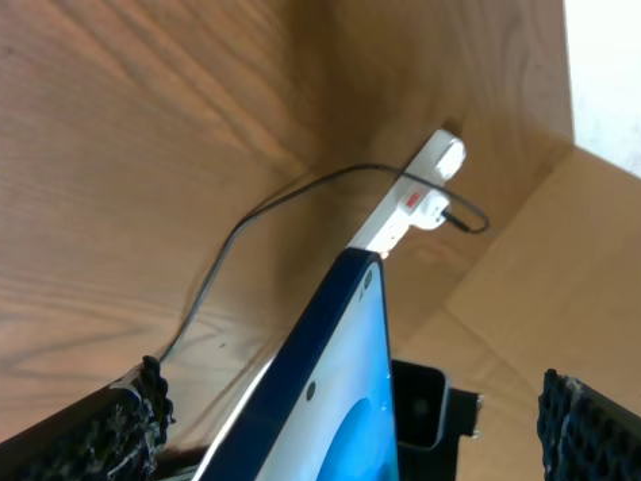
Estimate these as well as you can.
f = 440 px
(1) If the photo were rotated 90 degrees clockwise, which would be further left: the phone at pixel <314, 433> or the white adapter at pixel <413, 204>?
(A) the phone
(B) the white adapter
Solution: A
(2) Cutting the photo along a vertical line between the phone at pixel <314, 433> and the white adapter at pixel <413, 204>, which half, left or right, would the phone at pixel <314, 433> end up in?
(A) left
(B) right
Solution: A
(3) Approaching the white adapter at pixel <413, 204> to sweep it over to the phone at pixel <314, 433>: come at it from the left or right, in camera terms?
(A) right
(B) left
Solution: A
